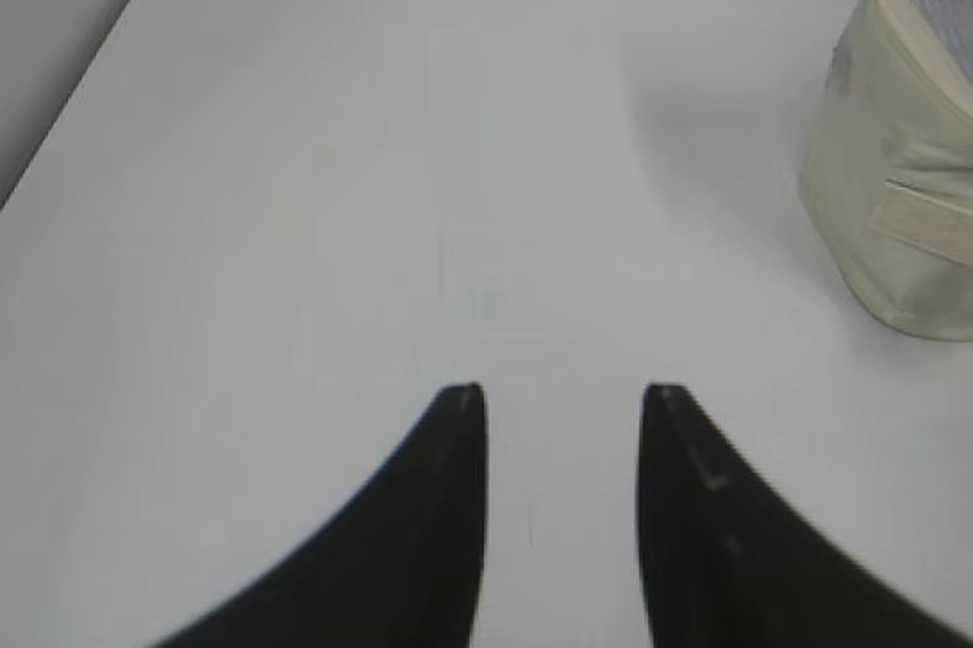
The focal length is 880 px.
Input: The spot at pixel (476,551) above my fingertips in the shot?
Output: No.
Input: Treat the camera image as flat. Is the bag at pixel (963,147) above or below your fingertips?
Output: Above.
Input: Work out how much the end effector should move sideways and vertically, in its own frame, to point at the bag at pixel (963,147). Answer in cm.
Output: 16.8 cm right; 3.2 cm down.
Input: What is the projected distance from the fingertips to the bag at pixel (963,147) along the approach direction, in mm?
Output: 249 mm.
